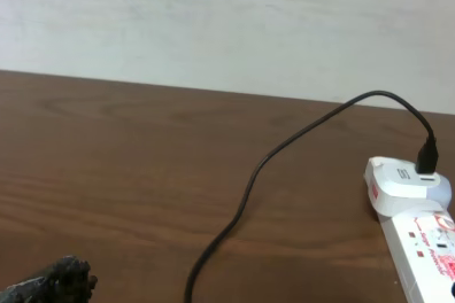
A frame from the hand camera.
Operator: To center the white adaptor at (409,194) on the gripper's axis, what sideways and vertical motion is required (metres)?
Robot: right 0.129 m and down 0.101 m
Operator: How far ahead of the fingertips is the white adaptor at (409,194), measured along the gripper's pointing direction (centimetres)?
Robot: roughly 21.3 cm
